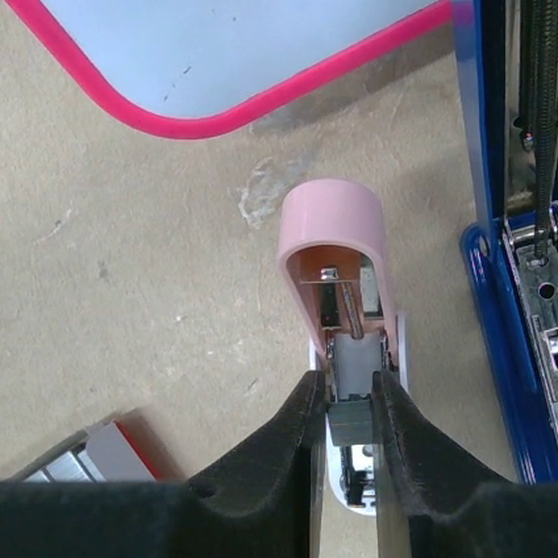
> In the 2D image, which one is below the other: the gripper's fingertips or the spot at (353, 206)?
In the 2D image, the gripper's fingertips are below the spot at (353, 206).
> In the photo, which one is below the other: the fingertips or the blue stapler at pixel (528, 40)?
In the photo, the fingertips are below the blue stapler at pixel (528, 40).
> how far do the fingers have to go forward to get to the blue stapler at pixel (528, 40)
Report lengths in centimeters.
Still 1.7 centimeters.
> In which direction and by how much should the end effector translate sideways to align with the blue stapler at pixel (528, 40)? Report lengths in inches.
Best guess: 1.2 inches right.
